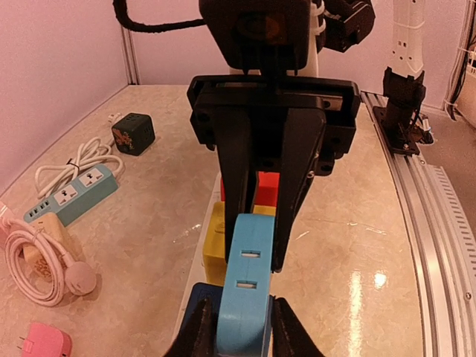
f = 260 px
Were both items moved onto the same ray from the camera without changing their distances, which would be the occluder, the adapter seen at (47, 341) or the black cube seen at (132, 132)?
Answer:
the adapter
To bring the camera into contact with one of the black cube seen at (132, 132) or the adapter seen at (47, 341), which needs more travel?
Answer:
the black cube
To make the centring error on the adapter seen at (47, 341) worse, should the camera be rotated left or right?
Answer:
right
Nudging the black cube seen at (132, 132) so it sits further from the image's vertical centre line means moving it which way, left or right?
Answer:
left
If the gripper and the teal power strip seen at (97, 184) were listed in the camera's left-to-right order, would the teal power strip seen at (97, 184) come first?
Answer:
yes
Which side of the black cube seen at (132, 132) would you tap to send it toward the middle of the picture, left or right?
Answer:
left
